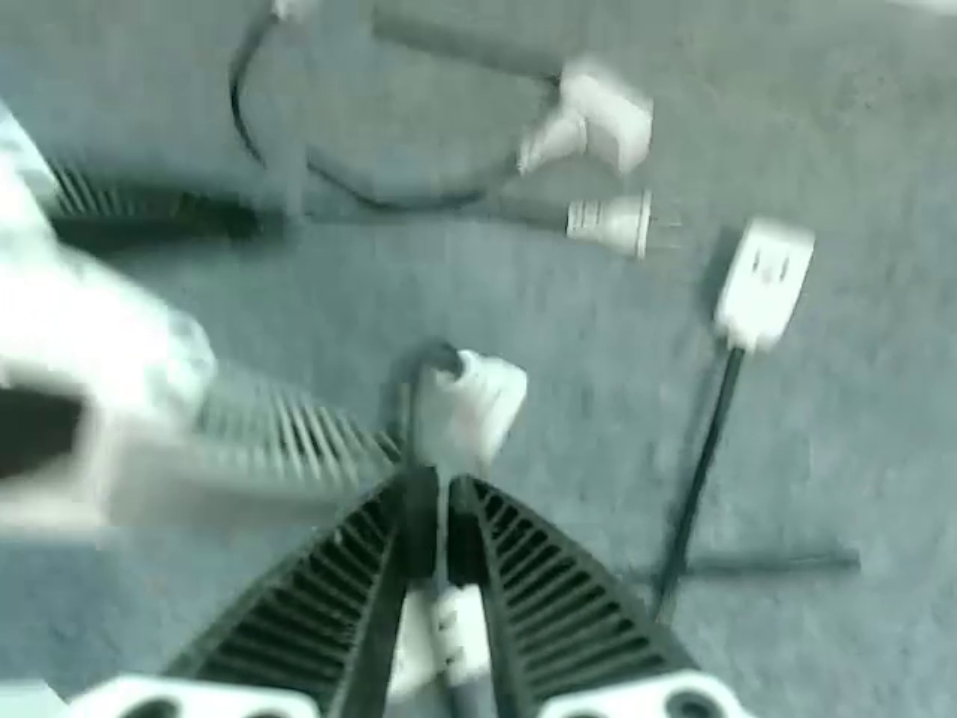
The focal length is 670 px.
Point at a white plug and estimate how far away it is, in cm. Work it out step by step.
Pixel: (772, 258)
Edge pixels: (730, 273), (797, 298)
Size in pixels = sqrt((797 - 730)**2 + (298 - 273)**2) = 72 px
Real size ~ 2.9 cm
Depth = focal length * real size / size in pixels = 670 * 2.9 / 72 = 27.0 cm
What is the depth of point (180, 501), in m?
0.115
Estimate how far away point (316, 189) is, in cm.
35.4
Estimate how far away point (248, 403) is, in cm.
12.6
